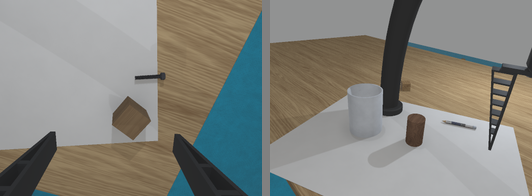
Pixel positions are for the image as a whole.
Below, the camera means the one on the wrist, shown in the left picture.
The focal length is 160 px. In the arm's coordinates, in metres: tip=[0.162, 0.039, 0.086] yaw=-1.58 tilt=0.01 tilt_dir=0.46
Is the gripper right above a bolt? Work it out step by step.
Bolt: at (160, 76)
Where the gripper would land: (116, 90)
Offset right in the image: about 0.063 m
Offset up in the image: about 0.025 m
Image right, in the arm's axes = (cos(yaw), sin(yaw)) = (cos(-1.58), sin(-1.58)) = (-0.009, -1.000)
Image up, in the arm's axes = (-sin(yaw), cos(yaw)) = (1.000, -0.009)
Move = offset right * image right + offset up * image up = 0.063 * (-0.009, -1.000) + 0.025 * (1.000, -0.009) = (0.024, -0.063) m
Goal = tip + move = (0.162, 0.039) + (0.024, -0.063) = (0.186, -0.024) m
Distance to move = sqrt(0.024^2 + (-0.063)^2) = 0.067 m
Lined up (within 0.02 m)? 0.067 >= 0.02, so no
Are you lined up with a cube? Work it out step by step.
Cube: at (130, 118)
Where the gripper would land: (116, 90)
Offset right in the image: about 0.020 m
Offset up in the image: about -0.027 m
Image right, in the arm's axes = (cos(yaw), sin(yaw)) = (cos(-1.58), sin(-1.58)) = (-0.009, -1.000)
Image up, in the arm's axes = (-sin(yaw), cos(yaw)) = (1.000, -0.009)
Move = offset right * image right + offset up * image up = 0.020 * (-0.009, -1.000) + (-0.027) * (1.000, -0.009) = (-0.027, -0.020) m
Goal = tip + move = (0.162, 0.039) + (-0.027, -0.020) = (0.135, 0.019) m
Distance to move = sqrt((-0.027)^2 + (-0.020)^2) = 0.034 m
Lined up (within 0.02 m)? 0.034 >= 0.02, so no
